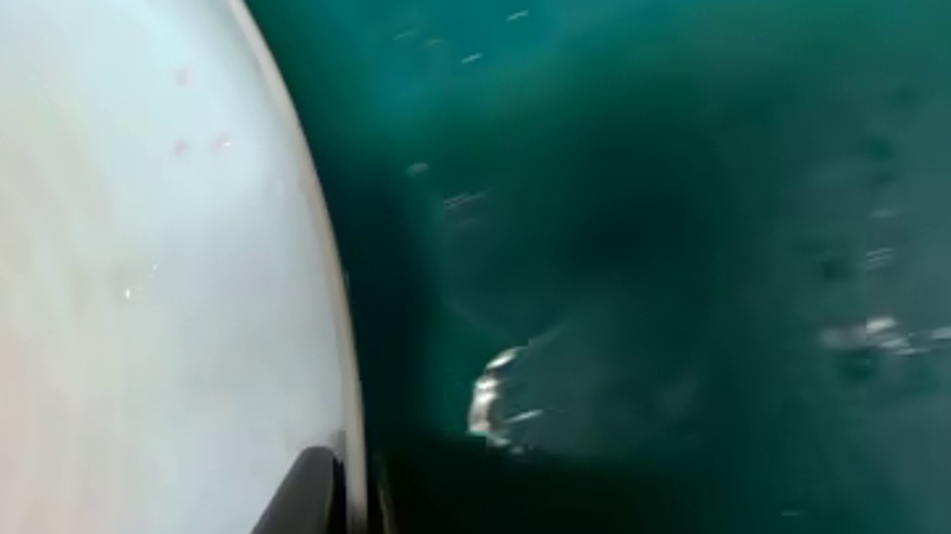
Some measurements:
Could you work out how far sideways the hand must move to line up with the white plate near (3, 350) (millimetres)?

About 51 mm to the left.

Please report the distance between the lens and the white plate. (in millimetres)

It's 125 mm away.

